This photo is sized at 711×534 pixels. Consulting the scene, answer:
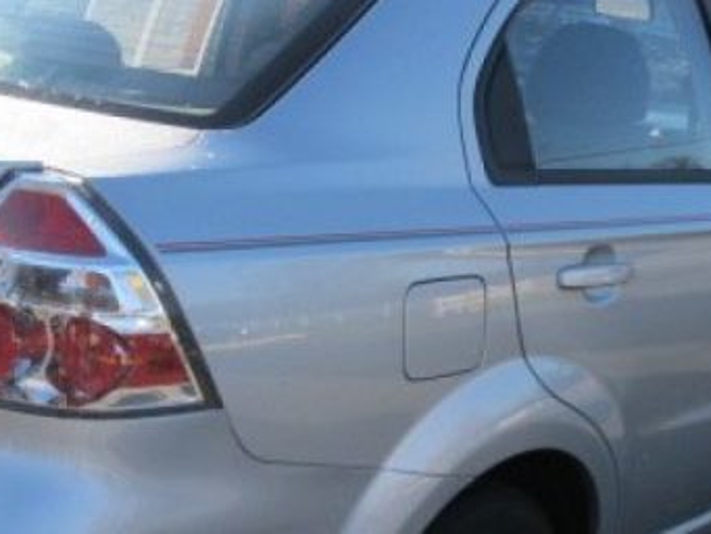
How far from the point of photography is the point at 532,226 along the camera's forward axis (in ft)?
9.59

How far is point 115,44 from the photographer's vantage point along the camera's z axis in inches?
118

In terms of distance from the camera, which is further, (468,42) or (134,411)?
(468,42)

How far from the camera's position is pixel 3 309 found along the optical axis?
227 cm

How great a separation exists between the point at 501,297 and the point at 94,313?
0.87 meters

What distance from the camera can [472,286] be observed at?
2758 mm

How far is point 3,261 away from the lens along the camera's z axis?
7.46 ft

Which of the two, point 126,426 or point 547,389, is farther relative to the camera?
point 547,389

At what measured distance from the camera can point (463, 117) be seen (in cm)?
289

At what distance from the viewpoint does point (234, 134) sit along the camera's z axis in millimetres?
2587

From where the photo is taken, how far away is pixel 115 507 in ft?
7.37

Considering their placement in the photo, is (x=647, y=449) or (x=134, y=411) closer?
(x=134, y=411)

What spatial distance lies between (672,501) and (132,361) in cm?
171

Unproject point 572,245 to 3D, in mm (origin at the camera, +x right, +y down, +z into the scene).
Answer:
(427, -42, 3013)

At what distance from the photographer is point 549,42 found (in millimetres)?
3195

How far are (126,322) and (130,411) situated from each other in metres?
0.14

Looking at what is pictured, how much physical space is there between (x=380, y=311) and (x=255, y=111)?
419 millimetres

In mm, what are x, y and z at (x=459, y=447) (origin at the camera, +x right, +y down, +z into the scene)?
(187, 325, 2716)

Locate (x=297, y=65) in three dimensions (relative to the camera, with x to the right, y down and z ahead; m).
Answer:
(-0.11, -0.37, 2.76)

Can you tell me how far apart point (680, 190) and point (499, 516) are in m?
0.93

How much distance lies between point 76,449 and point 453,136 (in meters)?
1.00
